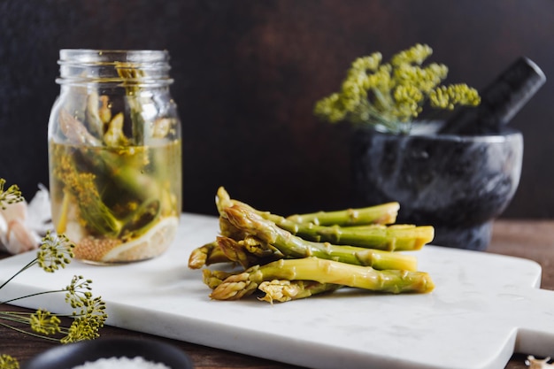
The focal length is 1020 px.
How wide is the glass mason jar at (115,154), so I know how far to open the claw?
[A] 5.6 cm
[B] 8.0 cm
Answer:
[B]
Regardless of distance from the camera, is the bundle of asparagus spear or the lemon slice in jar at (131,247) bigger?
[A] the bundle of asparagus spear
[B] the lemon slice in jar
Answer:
[A]
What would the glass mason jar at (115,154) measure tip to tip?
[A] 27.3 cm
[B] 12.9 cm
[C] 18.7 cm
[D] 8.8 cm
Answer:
[B]
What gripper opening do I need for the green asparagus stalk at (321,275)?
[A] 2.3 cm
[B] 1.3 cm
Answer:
[B]
